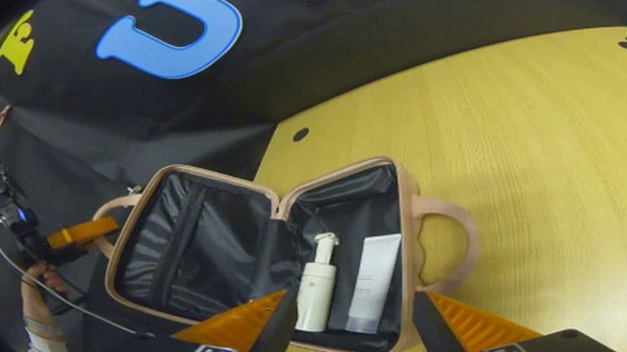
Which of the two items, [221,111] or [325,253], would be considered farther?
[221,111]

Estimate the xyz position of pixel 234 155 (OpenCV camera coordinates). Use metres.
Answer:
(-0.228, -0.070, 0.744)

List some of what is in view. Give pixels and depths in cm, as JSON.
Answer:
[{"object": "white pump bottle", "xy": [315, 287], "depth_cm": 33.7}, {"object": "white squeeze tube", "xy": [377, 284], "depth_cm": 31.0}]

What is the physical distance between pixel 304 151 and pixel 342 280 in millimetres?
367

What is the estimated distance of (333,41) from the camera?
51.0 centimetres

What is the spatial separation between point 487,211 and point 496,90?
0.258m

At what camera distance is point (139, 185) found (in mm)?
610

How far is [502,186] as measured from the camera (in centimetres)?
27.3

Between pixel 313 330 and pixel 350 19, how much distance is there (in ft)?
2.068

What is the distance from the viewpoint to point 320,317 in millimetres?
314

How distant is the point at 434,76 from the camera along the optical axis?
477 mm

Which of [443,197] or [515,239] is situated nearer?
[515,239]

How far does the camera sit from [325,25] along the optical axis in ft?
1.533

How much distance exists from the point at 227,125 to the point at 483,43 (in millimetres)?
685

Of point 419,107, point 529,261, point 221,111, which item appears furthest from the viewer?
point 221,111

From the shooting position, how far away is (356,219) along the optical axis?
401 mm

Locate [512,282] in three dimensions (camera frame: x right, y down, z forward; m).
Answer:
(0.212, 0.124, 0.201)

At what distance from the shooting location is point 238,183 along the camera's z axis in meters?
0.502
